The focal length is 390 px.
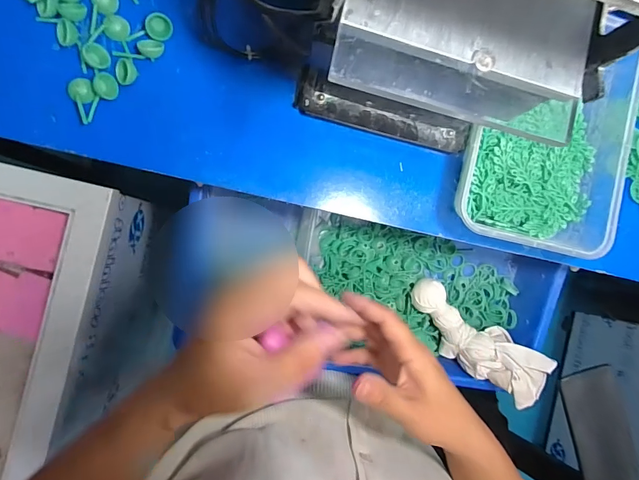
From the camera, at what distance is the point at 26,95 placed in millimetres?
322

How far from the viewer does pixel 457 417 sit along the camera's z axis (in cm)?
29.7

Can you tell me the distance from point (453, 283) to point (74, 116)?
0.442m

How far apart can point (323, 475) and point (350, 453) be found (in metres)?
0.046

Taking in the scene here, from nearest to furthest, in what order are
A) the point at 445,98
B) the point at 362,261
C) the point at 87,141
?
the point at 445,98 → the point at 87,141 → the point at 362,261

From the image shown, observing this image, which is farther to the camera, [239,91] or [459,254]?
[459,254]

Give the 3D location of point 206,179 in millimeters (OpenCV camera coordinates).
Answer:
(-94, -51, 337)

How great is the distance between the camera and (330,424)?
369 millimetres

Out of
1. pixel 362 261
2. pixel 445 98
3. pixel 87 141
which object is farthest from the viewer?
pixel 362 261

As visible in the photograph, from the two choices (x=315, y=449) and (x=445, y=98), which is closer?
(x=445, y=98)

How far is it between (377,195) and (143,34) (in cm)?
23.7

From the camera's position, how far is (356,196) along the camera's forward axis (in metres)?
0.353

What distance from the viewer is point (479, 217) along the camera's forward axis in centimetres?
35.7

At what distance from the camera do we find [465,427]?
298 millimetres

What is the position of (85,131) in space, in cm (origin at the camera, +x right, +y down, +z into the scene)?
(-18.6, -8.6, 32.4)

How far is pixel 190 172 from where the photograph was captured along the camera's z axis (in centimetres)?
33.4

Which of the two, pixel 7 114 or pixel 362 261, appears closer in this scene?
pixel 7 114

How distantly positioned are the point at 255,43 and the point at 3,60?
0.196 meters

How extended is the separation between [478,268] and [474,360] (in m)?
0.121

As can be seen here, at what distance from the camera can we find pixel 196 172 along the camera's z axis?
13.19 inches

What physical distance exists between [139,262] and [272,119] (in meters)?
0.397

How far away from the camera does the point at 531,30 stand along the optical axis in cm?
20.4

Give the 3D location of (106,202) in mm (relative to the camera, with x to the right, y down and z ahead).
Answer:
(-240, -43, 460)
